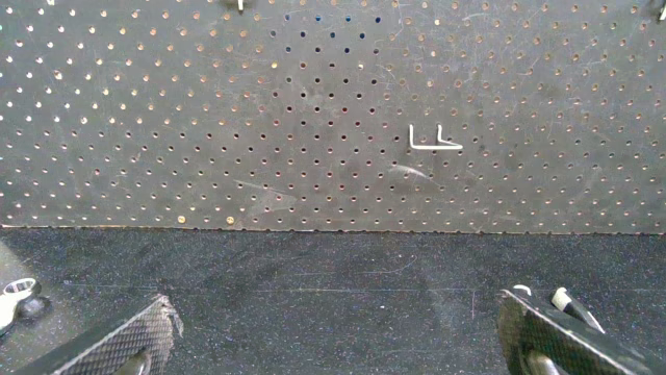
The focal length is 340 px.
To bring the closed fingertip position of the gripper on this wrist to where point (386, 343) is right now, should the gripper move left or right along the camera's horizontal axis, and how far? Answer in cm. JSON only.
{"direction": "right", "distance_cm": 4.6}

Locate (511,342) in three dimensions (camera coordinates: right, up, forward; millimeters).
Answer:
(47, -38, 84)

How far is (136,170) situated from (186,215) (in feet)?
0.219

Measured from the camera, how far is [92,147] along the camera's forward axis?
0.330 metres

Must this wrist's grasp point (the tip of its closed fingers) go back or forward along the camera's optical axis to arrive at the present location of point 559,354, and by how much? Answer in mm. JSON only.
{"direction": "back", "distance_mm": 31}

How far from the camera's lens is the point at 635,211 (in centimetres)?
36.5

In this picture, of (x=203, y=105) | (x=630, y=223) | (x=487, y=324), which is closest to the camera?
(x=487, y=324)

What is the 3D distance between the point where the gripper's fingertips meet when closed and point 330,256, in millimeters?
240

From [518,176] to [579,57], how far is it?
0.119m

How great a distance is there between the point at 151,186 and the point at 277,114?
0.153 m

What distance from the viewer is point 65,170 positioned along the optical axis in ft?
1.113

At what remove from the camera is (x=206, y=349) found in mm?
247

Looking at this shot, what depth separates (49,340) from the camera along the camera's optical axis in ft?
0.823

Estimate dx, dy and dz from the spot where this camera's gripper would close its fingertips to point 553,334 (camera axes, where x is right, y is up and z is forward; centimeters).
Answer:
(4.7, 0.5, -2.7)

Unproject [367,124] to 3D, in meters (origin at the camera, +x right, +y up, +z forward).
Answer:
(0.041, 0.062, 0.325)

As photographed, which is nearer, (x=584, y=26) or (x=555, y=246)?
(x=584, y=26)

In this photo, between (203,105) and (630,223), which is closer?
(203,105)

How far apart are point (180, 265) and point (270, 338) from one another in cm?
12.2

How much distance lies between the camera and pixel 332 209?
0.360m

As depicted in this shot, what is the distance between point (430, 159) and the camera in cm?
33.9

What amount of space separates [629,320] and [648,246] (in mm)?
138

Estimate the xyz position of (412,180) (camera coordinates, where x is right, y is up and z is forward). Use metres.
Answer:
(0.090, 0.008, 0.348)

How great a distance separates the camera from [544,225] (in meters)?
0.370

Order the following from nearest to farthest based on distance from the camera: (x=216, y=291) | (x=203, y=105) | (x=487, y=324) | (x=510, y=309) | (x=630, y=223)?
(x=510, y=309) < (x=487, y=324) < (x=216, y=291) < (x=203, y=105) < (x=630, y=223)

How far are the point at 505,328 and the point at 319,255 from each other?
0.256 metres

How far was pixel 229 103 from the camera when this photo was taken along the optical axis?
0.316 meters
